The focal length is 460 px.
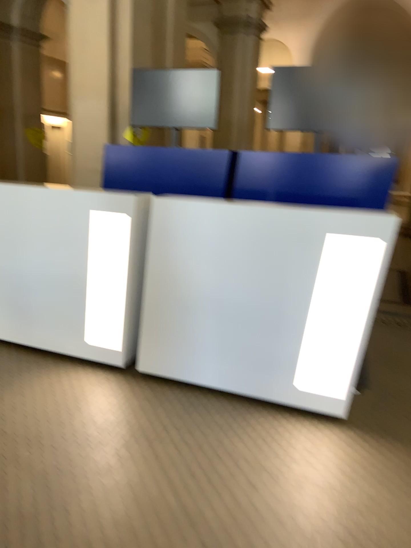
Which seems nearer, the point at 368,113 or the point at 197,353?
the point at 197,353

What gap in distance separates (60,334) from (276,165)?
2233 mm

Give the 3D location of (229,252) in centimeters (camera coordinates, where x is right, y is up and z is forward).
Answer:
(12, 11, 250)

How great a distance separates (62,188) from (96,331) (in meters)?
0.95

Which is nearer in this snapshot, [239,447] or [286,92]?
[239,447]

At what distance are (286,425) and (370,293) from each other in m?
0.86

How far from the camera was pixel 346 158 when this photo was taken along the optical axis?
12.2 feet

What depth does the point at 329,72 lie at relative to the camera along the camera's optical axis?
12.6 ft

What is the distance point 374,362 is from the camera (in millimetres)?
3410

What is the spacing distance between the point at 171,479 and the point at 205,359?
2.70ft

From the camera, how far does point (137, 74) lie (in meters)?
4.53

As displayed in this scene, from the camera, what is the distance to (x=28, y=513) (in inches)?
71.3

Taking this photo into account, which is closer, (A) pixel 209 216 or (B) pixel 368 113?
(A) pixel 209 216

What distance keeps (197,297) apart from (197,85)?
8.23 feet

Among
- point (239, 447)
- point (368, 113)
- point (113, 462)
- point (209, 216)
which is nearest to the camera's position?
point (113, 462)

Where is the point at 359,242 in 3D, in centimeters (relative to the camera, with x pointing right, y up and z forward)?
(76, 15, 225)

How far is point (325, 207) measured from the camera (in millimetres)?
2789

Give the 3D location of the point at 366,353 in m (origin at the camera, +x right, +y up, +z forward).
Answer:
(1.24, -0.63, 3.56)

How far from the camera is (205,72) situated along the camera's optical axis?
4.29 m

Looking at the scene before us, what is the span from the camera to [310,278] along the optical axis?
238cm

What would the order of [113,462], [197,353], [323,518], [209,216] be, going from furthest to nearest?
[197,353] → [209,216] → [113,462] → [323,518]

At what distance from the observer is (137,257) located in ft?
8.89

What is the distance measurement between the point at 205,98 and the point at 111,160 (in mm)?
1090
